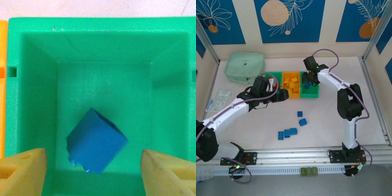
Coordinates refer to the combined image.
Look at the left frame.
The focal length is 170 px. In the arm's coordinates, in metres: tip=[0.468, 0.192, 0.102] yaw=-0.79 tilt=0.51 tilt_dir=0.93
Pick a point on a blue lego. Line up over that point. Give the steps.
Blue lego: at (96, 142)
Spot straight below the gripper: (98, 141)
Error right in the picture ~ -0.001 m
Error up in the picture ~ -0.001 m
Picture right, in the arm's axes = (cos(yaw), sin(yaw)) = (cos(-0.79), sin(-0.79)) = (0.704, -0.710)
Picture up, in the arm's axes = (-sin(yaw), cos(yaw)) = (0.710, 0.704)
Move = error right * picture right + error up * picture up = -0.001 * (0.704, -0.710) + (-0.001) * (0.710, 0.704) = (-0.001, 0.000) m
New position = tip + move = (0.468, 0.192) + (-0.001, 0.000) = (0.467, 0.192) m
Distance to move = sqrt((-0.001)**2 + 0.000**2) = 0.001 m
Lined up already (within 0.02 m)? 0.001 < 0.02, so yes
